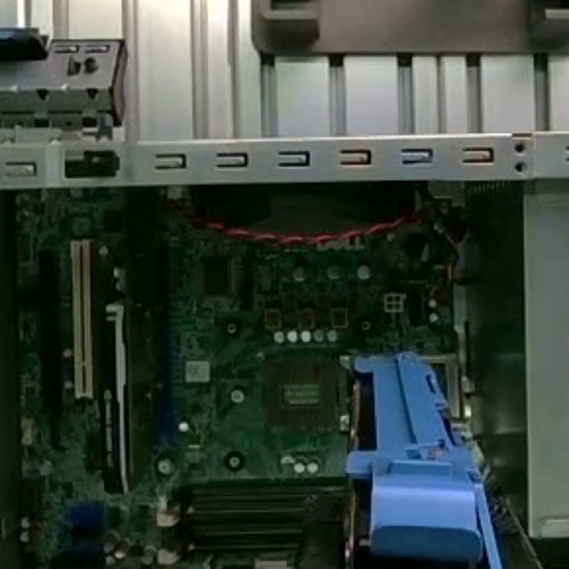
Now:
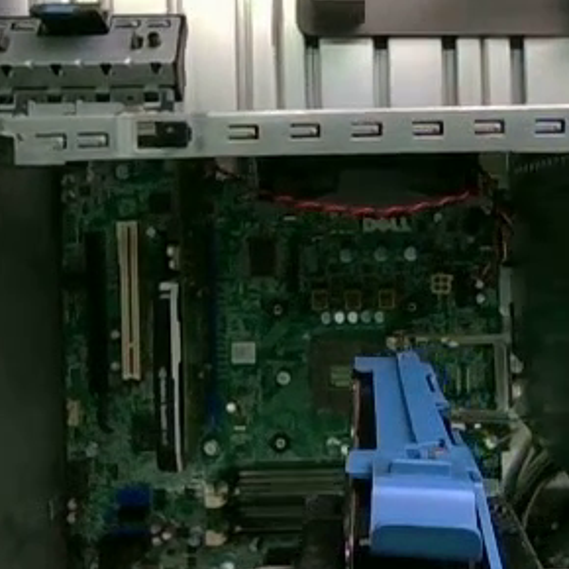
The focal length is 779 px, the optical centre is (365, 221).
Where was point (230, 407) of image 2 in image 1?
[183, 426]
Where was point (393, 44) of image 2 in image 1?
[348, 61]
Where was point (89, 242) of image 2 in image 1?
[43, 260]
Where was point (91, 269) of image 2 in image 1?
[44, 288]
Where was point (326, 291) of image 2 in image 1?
[280, 310]
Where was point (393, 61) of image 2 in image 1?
[349, 79]
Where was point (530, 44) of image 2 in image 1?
[487, 61]
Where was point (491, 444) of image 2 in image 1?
hidden
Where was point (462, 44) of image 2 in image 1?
[417, 61]
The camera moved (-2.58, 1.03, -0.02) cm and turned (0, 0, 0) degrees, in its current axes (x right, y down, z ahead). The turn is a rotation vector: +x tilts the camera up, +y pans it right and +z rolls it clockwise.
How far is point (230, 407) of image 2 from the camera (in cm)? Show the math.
Match in image 1: (183, 426)
Lens distortion: small
Corrected for the turn = (183, 426) rotated by (0, 0, 0) degrees = (183, 426)
Parallax in x = 183 - 230 = -47 px
Pixels from centre = 183 - 365 = -182 px
Depth = (focal length × move right - pixels from centre × move ahead) / parallax = (779 × (-2.58) - (-182) × (-0.02)) / (-47) = (-2009.82 - 3.64) / (-47) = -2013.46 / (-47) = 42.8 cm
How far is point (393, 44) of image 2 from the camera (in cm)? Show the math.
Match in image 1: (348, 61)
Lens distortion: small
Corrected for the turn = (348, 61) rotated by (0, 0, 0) degrees = (348, 61)
Parallax in x = 348 - 393 = -45 px
Pixels from centre = 348 - 365 = -17 px
Depth = (focal length × move right - pixels from centre × move ahead) / parallax = (779 × (-2.58) - (-17) × (-0.02)) / (-45) = (-2009.82 - 0.34) / (-45) = -2010.16 / (-45) = 44.7 cm
